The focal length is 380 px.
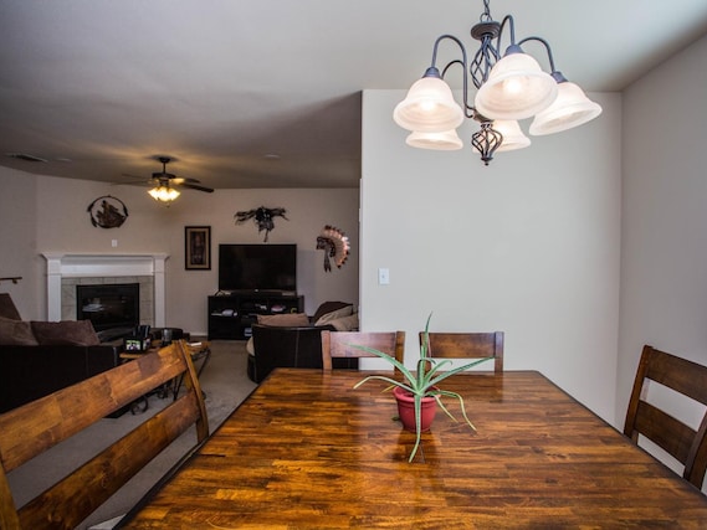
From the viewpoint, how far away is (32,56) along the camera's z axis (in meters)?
2.33

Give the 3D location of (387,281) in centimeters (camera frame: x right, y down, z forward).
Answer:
(24, 12, 274)

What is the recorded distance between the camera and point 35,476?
2399mm

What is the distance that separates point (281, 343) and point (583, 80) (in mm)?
3124

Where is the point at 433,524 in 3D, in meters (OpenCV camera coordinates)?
(0.16, 0.51, 0.75)

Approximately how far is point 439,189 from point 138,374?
7.10ft

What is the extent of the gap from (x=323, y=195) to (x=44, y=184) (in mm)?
4045

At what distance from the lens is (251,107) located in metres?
3.07

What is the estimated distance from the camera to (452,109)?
124cm

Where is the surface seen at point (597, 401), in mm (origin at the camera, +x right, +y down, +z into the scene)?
(1754, 983, 2685)

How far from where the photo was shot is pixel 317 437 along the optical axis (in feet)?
3.65

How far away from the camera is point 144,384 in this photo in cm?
117

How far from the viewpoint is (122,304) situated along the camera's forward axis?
6.35 metres

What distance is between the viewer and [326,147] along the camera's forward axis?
4107 mm

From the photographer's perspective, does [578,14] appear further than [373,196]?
No

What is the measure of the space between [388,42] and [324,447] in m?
2.02

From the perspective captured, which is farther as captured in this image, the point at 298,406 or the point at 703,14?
the point at 703,14

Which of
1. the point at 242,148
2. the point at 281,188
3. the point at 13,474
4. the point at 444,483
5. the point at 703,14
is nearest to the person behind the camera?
the point at 444,483

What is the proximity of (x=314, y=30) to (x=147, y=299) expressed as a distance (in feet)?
19.1

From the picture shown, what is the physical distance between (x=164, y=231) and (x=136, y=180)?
940 mm

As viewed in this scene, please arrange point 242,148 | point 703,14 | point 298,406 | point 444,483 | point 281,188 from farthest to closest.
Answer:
point 281,188
point 242,148
point 703,14
point 298,406
point 444,483

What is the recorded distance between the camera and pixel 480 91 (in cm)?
111

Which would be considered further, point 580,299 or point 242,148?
point 242,148
